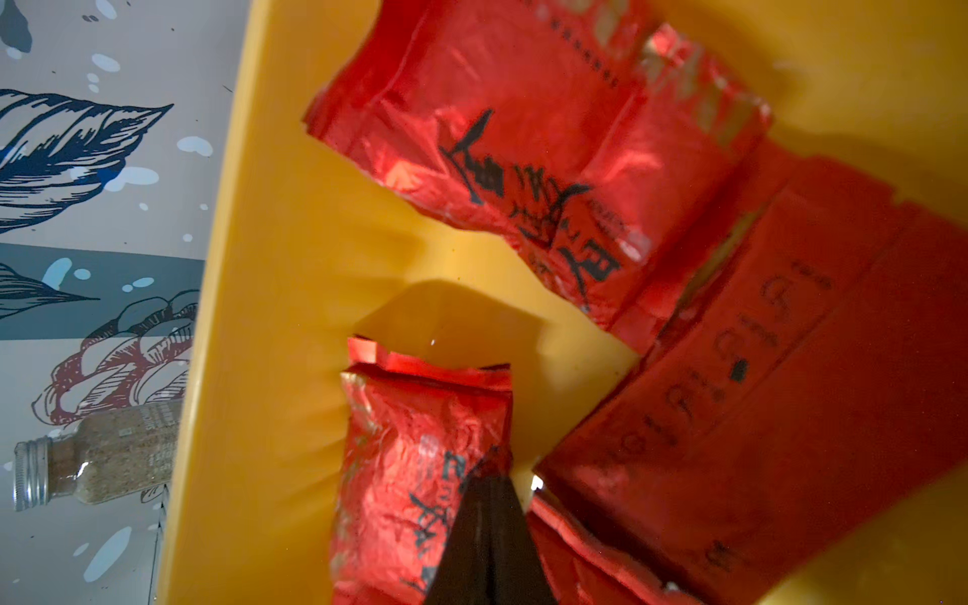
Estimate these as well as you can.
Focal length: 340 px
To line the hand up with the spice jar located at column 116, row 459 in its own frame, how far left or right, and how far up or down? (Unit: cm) Move 26.4 centimeters to the left and 11.5 centimeters down.
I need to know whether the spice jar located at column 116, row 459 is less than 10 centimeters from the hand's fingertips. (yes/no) no
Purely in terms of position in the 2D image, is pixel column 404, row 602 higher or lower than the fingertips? Pixel column 404, row 602 is lower in the 2D image.
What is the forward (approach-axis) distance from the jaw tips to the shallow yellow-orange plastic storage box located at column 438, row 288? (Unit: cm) Roughly 5.2 centimeters.
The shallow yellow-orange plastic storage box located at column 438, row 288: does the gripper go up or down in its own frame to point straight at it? It's up.
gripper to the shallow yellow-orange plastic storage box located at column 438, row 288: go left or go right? Left, no doubt.
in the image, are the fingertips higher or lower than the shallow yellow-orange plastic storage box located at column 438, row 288 In the image, the fingertips appear lower than the shallow yellow-orange plastic storage box located at column 438, row 288.
